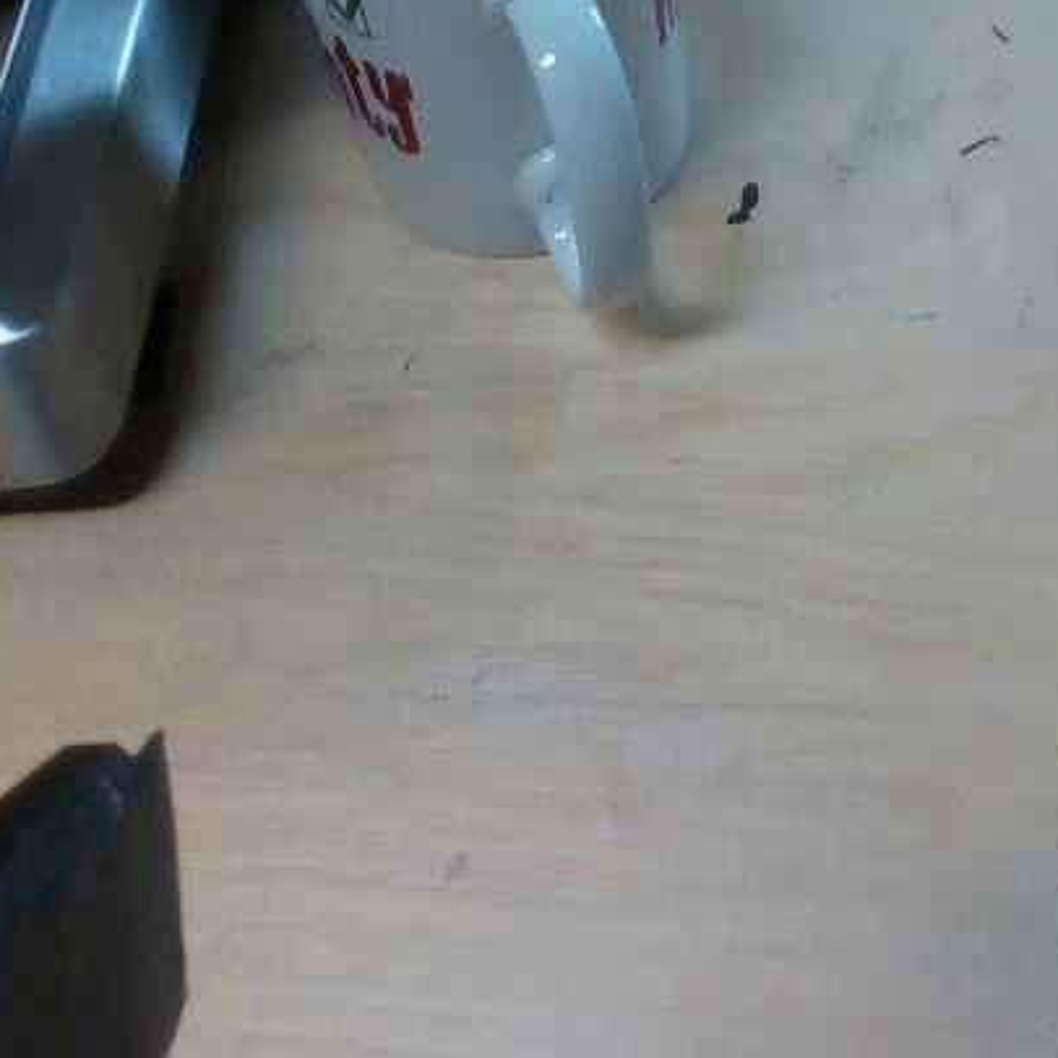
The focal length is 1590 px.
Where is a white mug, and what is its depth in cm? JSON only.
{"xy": [475, 19], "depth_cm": 31.0}
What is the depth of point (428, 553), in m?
0.330
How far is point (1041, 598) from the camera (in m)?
0.304
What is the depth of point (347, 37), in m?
0.328
